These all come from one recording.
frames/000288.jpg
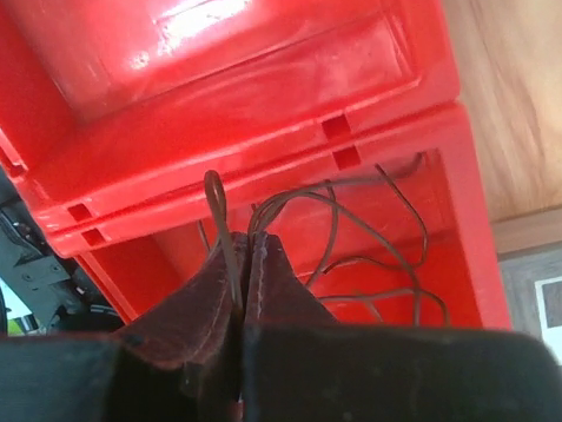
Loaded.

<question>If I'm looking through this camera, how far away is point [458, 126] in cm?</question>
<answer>13.9</answer>
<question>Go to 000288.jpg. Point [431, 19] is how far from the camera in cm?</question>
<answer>12.4</answer>
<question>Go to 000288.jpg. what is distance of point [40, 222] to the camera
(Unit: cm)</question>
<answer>17.3</answer>
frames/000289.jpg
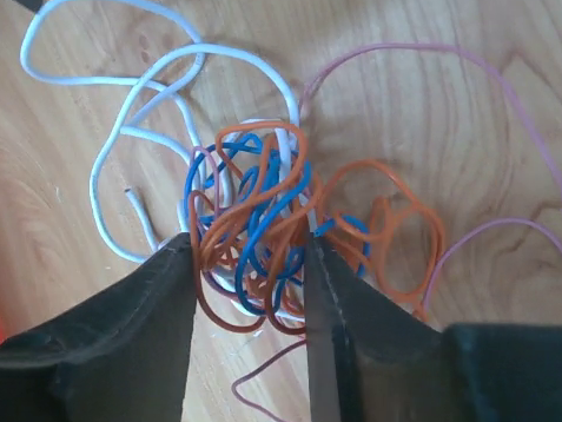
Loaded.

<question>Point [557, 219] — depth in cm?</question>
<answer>13.6</answer>
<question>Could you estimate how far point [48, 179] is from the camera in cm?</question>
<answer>21.1</answer>
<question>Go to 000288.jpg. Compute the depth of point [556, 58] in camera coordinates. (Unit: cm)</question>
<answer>20.4</answer>
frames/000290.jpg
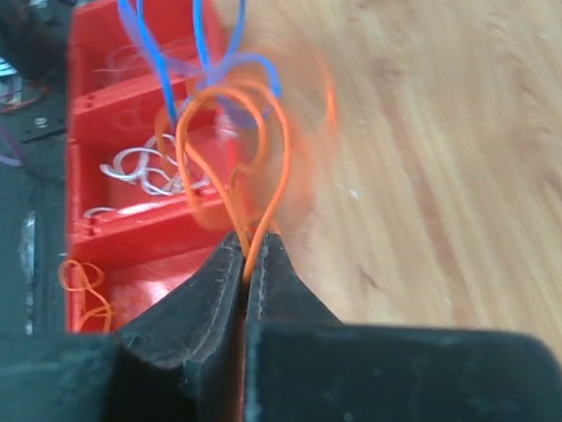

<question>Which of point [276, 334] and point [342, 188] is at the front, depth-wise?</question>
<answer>point [276, 334]</answer>
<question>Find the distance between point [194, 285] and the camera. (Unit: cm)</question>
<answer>10.2</answer>
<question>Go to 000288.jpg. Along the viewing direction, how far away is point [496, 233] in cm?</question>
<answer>24.7</answer>
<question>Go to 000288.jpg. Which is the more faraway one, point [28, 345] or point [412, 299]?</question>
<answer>point [412, 299]</answer>
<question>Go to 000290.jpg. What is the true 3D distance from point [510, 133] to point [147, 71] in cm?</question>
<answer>35.5</answer>
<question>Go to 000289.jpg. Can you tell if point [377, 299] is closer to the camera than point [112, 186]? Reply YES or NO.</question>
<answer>YES</answer>
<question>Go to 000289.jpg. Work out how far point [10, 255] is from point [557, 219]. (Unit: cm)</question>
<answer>22.3</answer>
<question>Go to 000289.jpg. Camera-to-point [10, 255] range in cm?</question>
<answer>23.3</answer>
